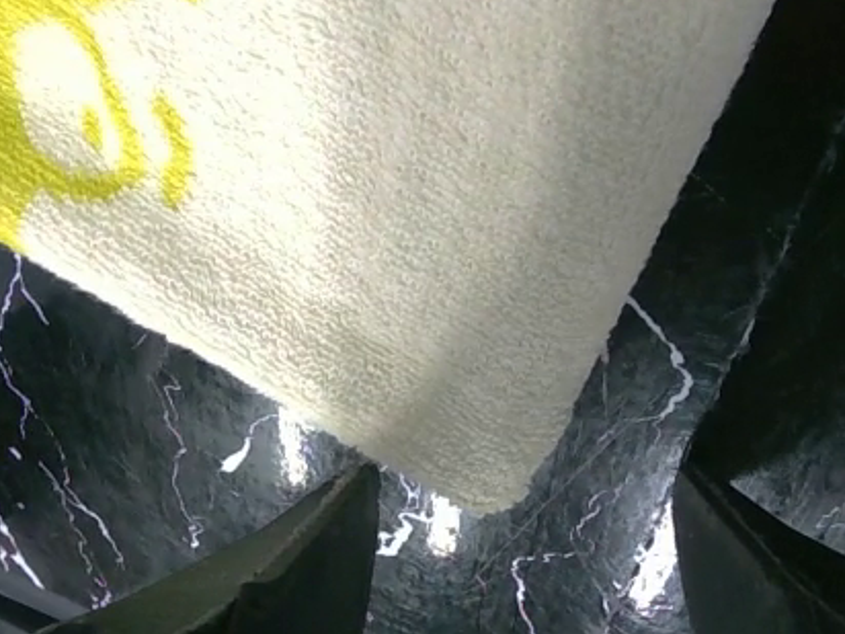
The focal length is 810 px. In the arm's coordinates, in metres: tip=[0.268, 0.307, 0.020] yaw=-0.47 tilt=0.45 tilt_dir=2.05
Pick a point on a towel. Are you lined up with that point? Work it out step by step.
Towel: at (364, 136)
Where the gripper would land: (546, 445)
Offset right in the picture ≈ -0.019 m
Offset up in the picture ≈ 0.066 m
Picture right, in the arm's axes = (cos(yaw), sin(yaw)) = (cos(-0.47), sin(-0.47)) = (0.892, -0.453)
Picture up, in the arm's axes = (-sin(yaw), cos(yaw)) = (0.453, 0.892)
Move = offset right · picture right + offset up · picture up = -0.019 · (0.892, -0.453) + 0.066 · (0.453, 0.892) = (0.013, 0.067) m
New position = tip + move = (0.268, 0.307) + (0.013, 0.067) = (0.281, 0.374) m
Distance to move = √(0.013² + 0.067²) = 0.068 m
Lined up (within 0.02 m)? 0.068 ≥ 0.02, so no
